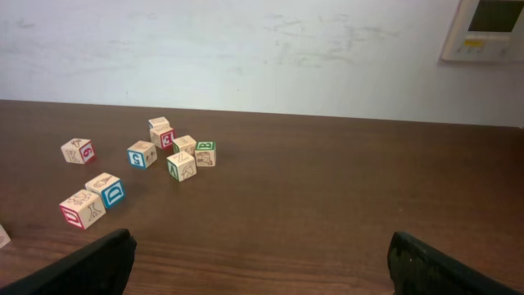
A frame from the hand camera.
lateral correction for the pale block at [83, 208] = Left.
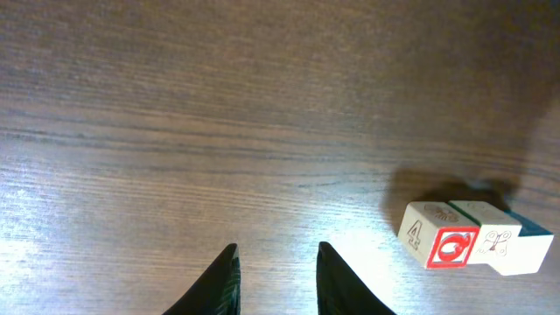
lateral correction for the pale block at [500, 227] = Right.
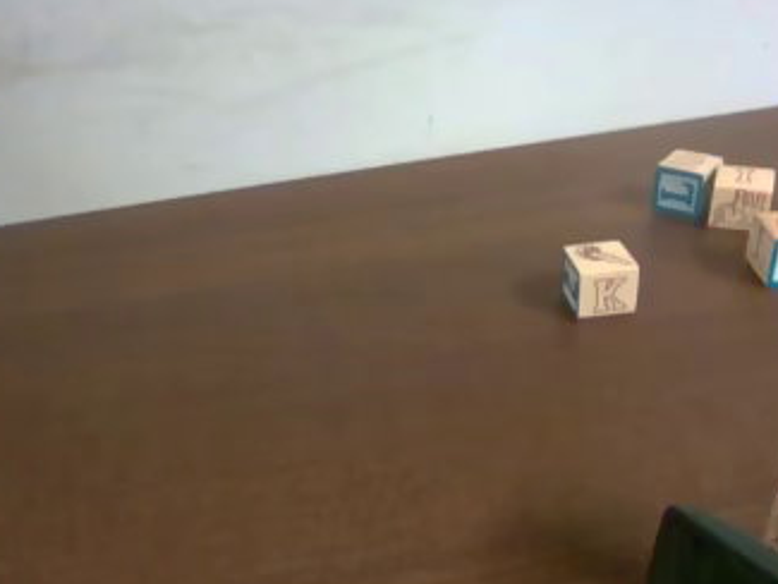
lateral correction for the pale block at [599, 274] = Right.
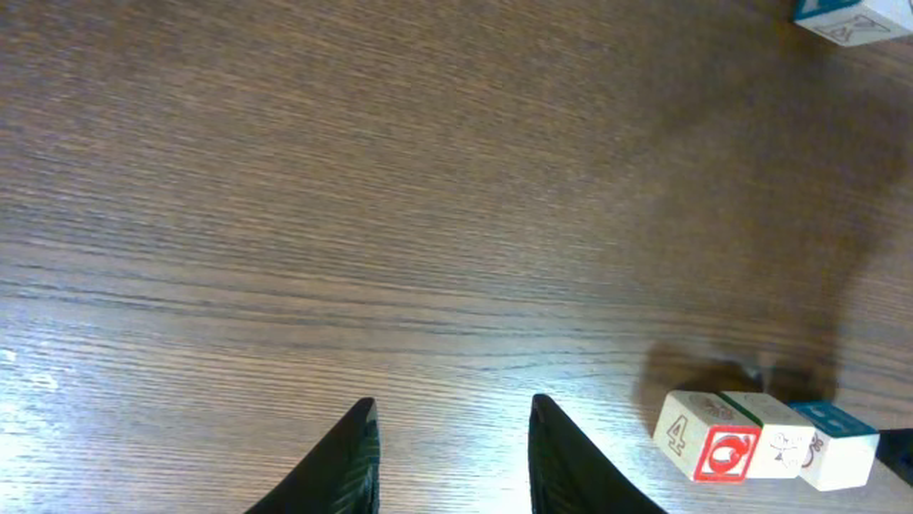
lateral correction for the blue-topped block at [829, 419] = Right.
